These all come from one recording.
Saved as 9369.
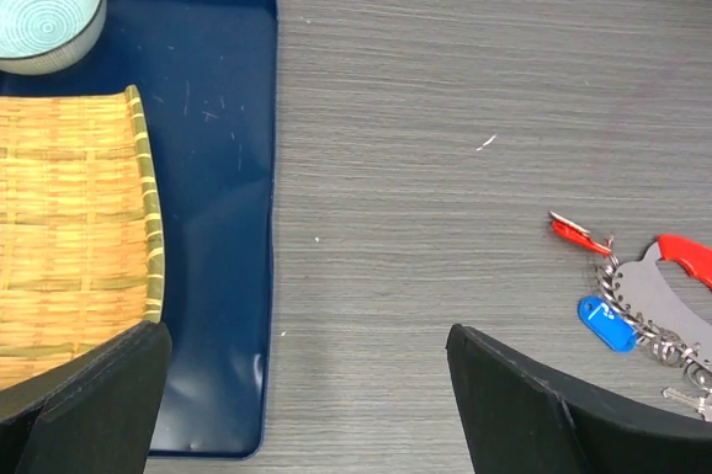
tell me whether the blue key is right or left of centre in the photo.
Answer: right
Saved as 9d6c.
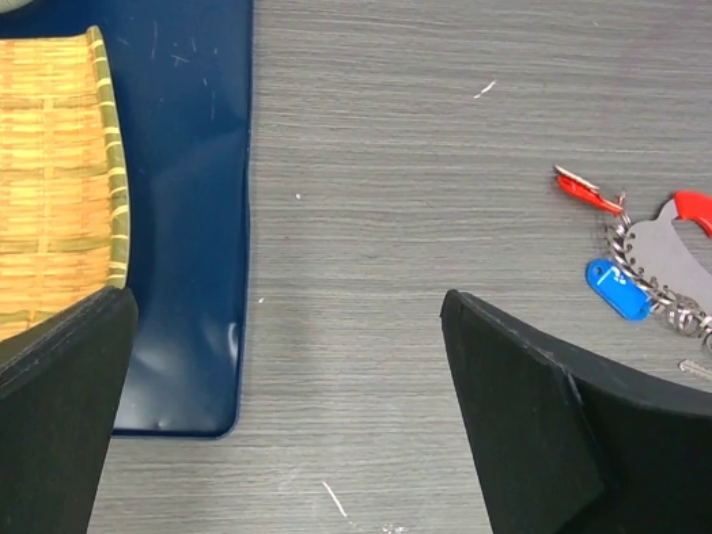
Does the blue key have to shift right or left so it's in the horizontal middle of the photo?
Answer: left
